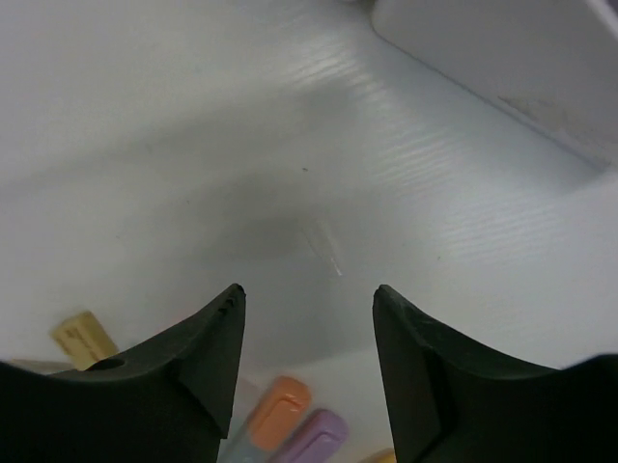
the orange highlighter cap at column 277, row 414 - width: 26mm
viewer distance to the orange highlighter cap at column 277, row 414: 222mm
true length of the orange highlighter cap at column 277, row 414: 48mm
